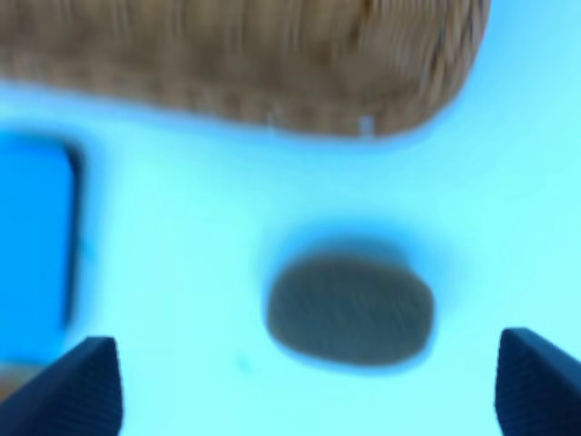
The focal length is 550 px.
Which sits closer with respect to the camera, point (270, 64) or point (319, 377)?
point (270, 64)

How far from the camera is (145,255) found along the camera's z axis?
275 mm

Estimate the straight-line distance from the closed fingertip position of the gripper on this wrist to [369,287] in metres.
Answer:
0.13

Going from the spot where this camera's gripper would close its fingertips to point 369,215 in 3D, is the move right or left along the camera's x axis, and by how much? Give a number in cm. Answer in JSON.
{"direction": "right", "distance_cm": 3.6}

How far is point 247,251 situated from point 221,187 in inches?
1.36

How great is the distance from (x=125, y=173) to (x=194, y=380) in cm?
18.8

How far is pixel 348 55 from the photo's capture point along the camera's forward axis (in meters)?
0.25

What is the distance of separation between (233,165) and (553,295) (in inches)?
6.94

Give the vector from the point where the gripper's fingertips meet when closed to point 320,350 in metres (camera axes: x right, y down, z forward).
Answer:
(0.010, 0.029, 0.136)

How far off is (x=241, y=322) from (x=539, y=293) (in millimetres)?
154

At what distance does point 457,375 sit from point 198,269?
149mm

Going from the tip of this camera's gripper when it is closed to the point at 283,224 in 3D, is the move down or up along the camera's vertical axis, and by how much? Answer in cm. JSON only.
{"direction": "up", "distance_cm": 2.9}

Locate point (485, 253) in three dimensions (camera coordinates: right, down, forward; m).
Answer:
(0.099, 0.016, 0.278)

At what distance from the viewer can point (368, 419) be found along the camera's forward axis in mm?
300

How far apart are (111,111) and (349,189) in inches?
4.71

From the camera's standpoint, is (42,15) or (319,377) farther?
(319,377)

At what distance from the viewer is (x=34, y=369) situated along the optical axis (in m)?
0.27

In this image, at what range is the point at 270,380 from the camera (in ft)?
0.96

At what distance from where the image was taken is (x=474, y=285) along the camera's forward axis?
282 millimetres

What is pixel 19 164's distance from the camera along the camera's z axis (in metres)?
0.25

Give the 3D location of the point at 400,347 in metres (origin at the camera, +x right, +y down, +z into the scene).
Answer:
(0.021, 0.024, 0.105)

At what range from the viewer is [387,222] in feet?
0.90

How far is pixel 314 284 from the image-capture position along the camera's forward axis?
0.820ft

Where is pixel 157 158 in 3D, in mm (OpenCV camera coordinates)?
(-63, -31, 264)
